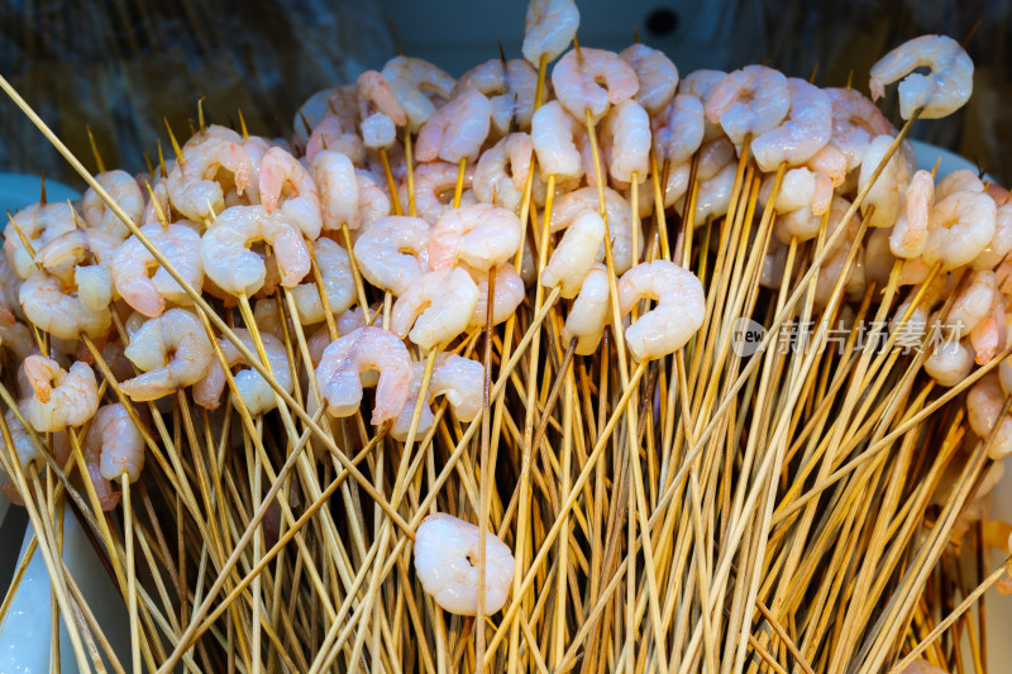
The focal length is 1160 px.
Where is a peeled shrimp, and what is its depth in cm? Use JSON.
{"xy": [461, 565], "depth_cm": 39.1}
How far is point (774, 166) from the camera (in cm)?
45.9
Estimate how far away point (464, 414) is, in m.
0.425
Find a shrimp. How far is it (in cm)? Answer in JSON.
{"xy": [247, 262], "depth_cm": 42.3}
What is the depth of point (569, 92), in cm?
46.2
